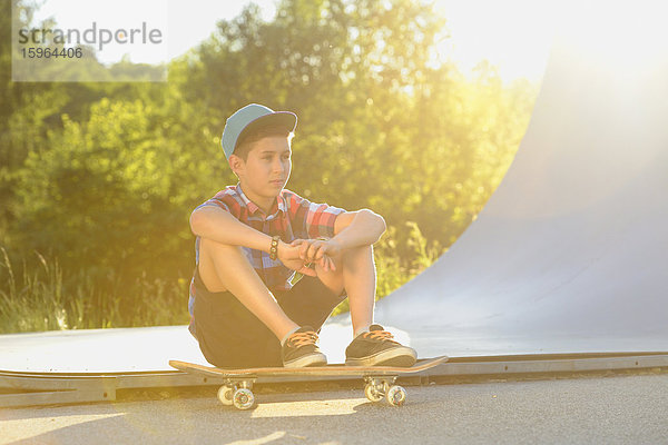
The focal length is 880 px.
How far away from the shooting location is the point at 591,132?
722 cm

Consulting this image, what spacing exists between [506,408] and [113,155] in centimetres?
1984

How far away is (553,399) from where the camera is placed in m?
3.46

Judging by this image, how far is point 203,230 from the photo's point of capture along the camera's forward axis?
3.12 meters

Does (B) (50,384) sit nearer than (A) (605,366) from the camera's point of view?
Yes

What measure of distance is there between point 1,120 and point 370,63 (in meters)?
10.4

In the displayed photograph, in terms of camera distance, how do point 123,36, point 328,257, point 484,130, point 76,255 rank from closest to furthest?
point 328,257 → point 123,36 → point 76,255 → point 484,130

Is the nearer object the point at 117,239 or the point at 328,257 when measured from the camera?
the point at 328,257

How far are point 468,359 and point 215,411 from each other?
1263 mm

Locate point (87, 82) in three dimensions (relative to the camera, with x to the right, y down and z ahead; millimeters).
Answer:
(-7311, -4143, 26172)

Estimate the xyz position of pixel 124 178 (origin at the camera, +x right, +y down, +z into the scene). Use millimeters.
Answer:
(-5130, -1075, 21578)

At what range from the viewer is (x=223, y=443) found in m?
2.65

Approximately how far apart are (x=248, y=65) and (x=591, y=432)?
61.7 feet

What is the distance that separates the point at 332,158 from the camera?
21.6 meters

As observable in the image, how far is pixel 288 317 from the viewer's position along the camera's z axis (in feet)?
10.8

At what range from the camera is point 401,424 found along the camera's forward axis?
2.92 meters

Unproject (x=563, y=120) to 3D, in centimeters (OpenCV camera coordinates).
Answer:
(194, -86, 744)

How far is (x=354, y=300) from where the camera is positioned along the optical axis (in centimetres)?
319

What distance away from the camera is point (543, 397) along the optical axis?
139 inches

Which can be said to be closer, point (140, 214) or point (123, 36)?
point (123, 36)

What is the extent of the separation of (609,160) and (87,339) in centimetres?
419

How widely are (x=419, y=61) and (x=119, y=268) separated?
37.6ft

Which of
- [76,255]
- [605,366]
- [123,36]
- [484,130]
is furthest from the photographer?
[484,130]
